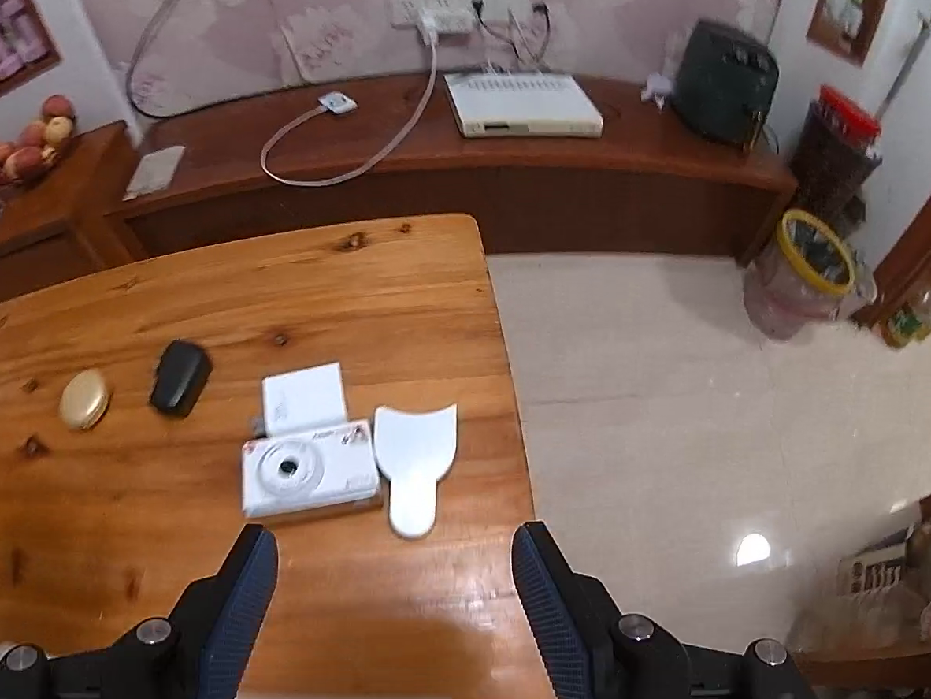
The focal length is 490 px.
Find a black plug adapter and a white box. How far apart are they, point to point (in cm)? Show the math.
Black plug adapter: pixel (178, 375), depth ≈ 32.8 cm
White box: pixel (303, 396), depth ≈ 30.9 cm
Difference across the image ≈ 10.0 cm
Depth difference = 32.8 - 30.9 = 1.9 cm
Total distance = √(difference across the image² + depth difference²) = √(10.0² + 1.9²) = 10.2 cm
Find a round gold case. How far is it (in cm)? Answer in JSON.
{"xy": [84, 400], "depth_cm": 33.6}
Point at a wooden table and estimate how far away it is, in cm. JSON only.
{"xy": [90, 536], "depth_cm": 30.3}
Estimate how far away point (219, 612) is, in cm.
8.1
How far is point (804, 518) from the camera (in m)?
0.811
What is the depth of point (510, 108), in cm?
84.3
